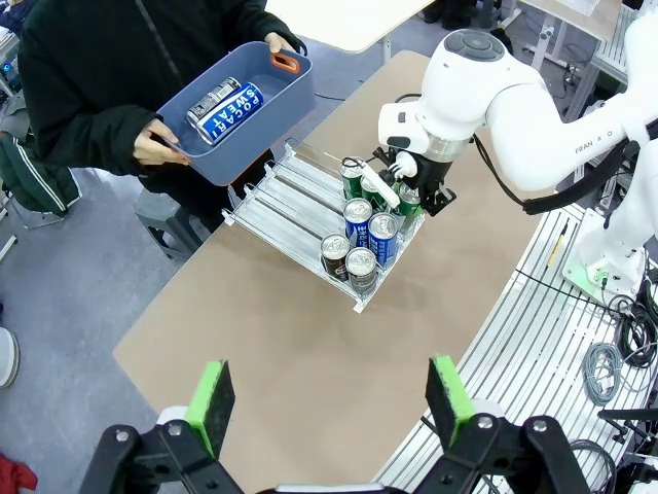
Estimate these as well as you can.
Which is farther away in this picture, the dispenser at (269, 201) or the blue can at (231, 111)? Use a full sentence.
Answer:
In terms of distance to the camera, between the dispenser at (269, 201) and the blue can at (231, 111) the larger belongs to the dispenser.
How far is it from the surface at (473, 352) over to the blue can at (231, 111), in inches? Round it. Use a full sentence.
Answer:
From the surface at (473, 352) to the blue can at (231, 111) it is 28 in.
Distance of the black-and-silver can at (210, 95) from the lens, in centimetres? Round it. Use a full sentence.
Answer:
The estimated depth of the black-and-silver can at (210, 95) from the camera is 65 cm.
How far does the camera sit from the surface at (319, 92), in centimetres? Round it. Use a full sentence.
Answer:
The camera is separated from the surface at (319, 92) by 228 cm.
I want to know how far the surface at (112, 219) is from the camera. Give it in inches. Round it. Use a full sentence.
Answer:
Seen from the camera, the surface at (112, 219) lies at a depth of 79 in.
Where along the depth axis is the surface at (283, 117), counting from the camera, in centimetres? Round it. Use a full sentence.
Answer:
The z-distance from the camera to the surface at (283, 117) is 62 cm.
